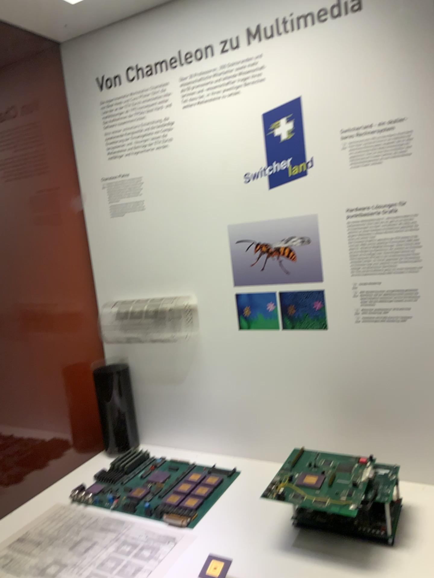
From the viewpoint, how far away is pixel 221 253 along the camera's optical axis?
90 cm

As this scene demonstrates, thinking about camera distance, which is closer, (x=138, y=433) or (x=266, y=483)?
(x=266, y=483)

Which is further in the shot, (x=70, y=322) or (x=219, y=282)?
(x=70, y=322)

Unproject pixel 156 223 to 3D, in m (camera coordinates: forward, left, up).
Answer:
(1.12, 0.14, 0.14)

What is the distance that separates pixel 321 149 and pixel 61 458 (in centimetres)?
129

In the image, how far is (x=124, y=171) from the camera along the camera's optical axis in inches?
46.9

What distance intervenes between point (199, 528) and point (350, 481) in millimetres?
304

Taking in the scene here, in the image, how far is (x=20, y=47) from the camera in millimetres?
1305

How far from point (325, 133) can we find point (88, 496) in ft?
2.96

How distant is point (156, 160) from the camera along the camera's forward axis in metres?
1.05

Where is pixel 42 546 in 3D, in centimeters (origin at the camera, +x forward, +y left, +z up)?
(91, 33, -50)

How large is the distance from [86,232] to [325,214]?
0.85 m

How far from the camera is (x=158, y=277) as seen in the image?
1.14 meters

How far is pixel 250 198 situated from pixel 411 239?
28 cm

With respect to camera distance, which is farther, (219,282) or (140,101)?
(140,101)

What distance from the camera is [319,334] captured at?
76cm

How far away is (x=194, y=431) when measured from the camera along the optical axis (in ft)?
3.92

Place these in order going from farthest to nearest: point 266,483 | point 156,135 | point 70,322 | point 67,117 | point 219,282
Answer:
point 70,322 > point 67,117 > point 156,135 > point 266,483 > point 219,282

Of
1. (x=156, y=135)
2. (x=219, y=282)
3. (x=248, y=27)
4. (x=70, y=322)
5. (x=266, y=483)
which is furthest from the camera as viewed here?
(x=70, y=322)

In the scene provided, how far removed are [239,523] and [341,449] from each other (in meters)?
0.24

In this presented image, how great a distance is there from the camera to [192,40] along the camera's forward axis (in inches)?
42.2

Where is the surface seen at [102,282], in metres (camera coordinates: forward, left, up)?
(1.30, 0.31, 0.00)

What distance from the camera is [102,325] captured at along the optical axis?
52.6 inches
